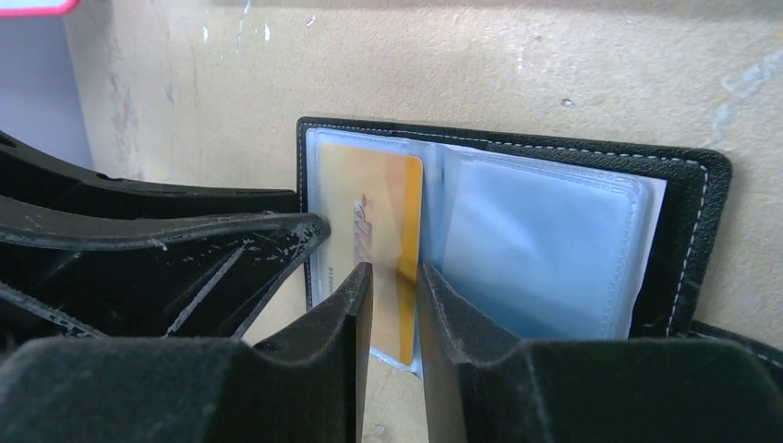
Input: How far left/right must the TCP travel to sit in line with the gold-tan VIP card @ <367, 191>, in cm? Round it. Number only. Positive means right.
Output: -1
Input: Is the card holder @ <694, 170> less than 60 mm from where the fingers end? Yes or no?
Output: No
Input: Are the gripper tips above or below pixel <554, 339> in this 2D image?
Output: Above
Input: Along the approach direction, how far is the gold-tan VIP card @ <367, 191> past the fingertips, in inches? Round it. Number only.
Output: 1
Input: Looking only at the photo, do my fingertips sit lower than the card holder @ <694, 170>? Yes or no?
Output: Yes
